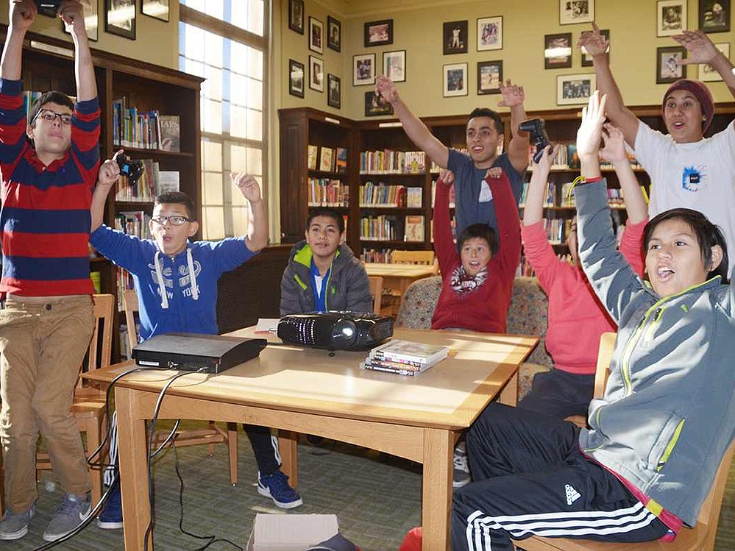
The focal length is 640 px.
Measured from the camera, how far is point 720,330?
1.29m

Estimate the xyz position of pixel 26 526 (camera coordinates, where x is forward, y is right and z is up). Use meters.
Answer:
(2.17, -1.15, -0.85)

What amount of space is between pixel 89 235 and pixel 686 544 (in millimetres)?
2092

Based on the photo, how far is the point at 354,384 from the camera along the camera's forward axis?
1518mm

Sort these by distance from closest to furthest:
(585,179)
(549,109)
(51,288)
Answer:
(585,179) < (51,288) < (549,109)

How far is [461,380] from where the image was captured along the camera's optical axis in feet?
5.12

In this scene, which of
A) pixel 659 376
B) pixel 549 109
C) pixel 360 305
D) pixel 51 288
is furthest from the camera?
pixel 549 109

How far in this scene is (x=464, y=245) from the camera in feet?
8.88

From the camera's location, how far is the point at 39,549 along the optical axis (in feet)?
6.72

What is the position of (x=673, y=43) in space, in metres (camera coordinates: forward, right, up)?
(6.20, 3.00, 2.28)

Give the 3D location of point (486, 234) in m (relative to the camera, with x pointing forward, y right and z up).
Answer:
(2.69, 0.50, 0.17)

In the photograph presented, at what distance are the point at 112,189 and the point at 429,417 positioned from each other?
3.47 metres

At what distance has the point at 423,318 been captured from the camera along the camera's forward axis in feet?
9.77

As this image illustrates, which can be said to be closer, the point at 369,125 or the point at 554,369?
the point at 554,369

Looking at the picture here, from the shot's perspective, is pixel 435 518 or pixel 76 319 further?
pixel 76 319

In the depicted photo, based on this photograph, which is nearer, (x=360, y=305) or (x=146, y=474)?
(x=146, y=474)

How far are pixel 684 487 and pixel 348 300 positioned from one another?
160cm

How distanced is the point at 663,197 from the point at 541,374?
2.70 ft

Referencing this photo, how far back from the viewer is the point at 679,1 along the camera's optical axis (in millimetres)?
6211

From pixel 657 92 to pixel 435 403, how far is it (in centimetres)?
603

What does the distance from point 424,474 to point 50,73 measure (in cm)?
387

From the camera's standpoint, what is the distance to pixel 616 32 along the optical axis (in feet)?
21.0

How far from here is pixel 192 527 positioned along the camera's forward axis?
220 centimetres
